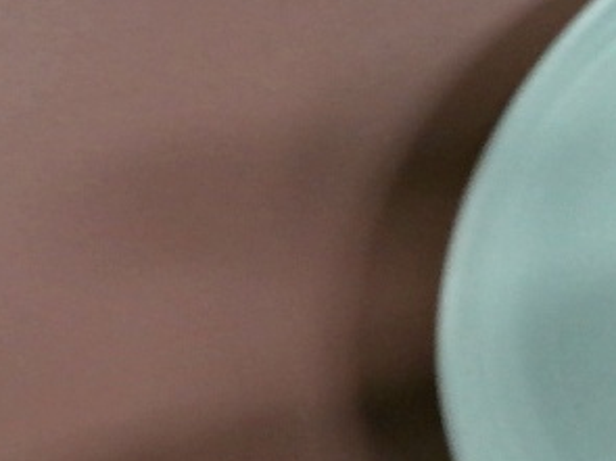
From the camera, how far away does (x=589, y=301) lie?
0.716ft

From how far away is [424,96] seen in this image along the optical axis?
8.19 inches

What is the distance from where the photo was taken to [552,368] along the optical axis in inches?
8.59

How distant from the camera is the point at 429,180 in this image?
0.692ft

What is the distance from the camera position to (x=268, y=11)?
19.8cm

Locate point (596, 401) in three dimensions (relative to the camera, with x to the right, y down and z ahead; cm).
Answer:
(7.5, 4.6, 22.3)

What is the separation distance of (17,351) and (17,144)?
5.2cm

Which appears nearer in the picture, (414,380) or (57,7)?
(57,7)

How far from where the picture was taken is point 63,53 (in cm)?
19.0

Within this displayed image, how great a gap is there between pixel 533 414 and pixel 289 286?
0.237 feet

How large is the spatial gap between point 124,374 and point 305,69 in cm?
8.8

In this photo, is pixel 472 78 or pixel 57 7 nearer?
pixel 57 7

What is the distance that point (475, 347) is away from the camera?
205mm

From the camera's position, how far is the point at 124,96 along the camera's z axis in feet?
0.64

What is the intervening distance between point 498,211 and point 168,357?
8.8cm

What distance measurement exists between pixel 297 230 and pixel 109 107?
0.06m

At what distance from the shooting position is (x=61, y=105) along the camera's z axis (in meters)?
0.19

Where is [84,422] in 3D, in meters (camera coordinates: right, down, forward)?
(-0.058, 0.050, 0.202)

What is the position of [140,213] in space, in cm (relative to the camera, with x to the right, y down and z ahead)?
(-4.1, -0.4, 19.8)

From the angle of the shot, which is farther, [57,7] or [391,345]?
[391,345]

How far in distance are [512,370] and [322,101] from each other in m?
0.08
